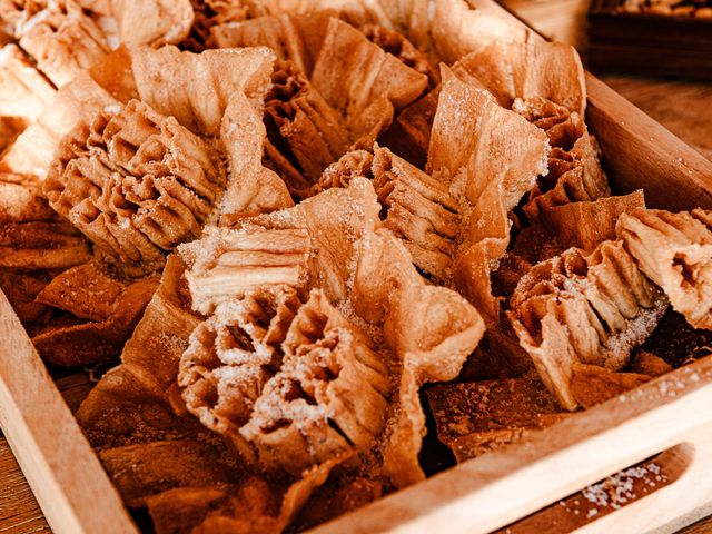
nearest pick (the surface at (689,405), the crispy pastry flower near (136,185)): surface at (689,405)
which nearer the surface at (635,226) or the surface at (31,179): surface at (635,226)
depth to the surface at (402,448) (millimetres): 359
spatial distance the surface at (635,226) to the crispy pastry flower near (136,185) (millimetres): 184
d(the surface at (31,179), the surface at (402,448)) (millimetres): 219
